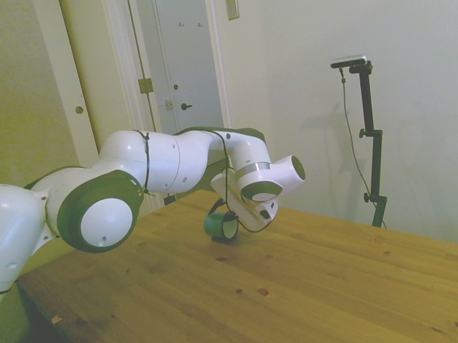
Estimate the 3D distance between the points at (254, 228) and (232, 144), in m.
0.30
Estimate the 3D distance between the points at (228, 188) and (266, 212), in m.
0.12
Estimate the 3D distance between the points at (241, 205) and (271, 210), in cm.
8.8
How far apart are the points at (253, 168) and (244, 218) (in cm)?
24.1
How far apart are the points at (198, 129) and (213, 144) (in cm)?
6.9
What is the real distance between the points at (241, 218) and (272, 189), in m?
0.22
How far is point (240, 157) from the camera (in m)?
0.76
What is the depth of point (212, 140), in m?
0.67
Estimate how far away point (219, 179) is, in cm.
89.1
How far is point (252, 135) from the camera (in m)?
0.78
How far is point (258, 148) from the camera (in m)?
0.76
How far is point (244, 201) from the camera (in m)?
0.88
